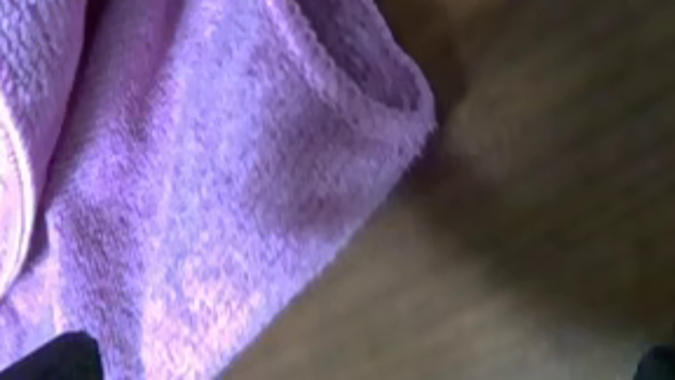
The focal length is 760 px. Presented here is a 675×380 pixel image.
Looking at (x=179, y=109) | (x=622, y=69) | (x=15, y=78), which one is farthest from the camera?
(x=179, y=109)

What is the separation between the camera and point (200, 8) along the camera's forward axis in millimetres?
142

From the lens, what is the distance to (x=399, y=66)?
0.121 m

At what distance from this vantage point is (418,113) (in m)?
0.114

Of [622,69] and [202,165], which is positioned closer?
[622,69]

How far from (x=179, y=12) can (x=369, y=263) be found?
60mm

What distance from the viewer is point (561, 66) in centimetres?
10.6

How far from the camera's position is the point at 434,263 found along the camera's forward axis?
125 millimetres

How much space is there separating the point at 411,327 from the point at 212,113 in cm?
5.0

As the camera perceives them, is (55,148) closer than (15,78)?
No

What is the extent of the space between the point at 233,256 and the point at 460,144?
1.68 inches

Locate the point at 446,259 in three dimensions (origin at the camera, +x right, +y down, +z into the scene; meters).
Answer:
(0.018, 0.011, 0.123)

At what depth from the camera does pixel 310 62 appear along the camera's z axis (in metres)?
0.111

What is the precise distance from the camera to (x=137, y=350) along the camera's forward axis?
0.155 meters

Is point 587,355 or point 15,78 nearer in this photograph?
point 587,355

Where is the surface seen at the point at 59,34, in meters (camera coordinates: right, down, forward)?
(-0.047, -0.027, 0.130)

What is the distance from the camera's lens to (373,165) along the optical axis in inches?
4.54

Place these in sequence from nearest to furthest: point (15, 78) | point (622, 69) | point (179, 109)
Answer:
1. point (622, 69)
2. point (15, 78)
3. point (179, 109)

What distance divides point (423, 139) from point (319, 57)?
0.020 m

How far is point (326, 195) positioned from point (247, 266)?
0.069 feet

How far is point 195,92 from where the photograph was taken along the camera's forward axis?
14.2 cm

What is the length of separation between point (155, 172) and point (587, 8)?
3.64 inches

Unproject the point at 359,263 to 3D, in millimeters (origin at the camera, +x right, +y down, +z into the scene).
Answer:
(4, 13, 137)
